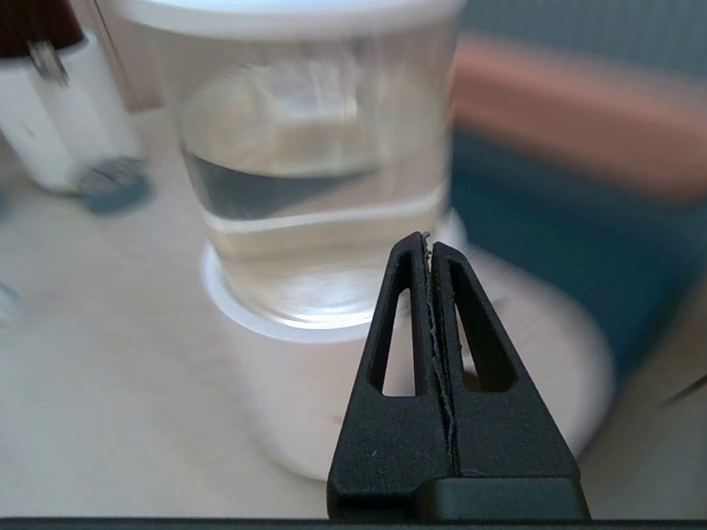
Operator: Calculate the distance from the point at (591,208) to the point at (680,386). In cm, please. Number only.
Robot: 63.5
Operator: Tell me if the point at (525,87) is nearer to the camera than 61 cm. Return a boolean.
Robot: False
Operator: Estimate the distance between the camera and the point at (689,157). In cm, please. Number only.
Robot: 102.1
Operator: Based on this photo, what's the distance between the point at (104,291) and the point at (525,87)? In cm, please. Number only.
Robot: 106.9
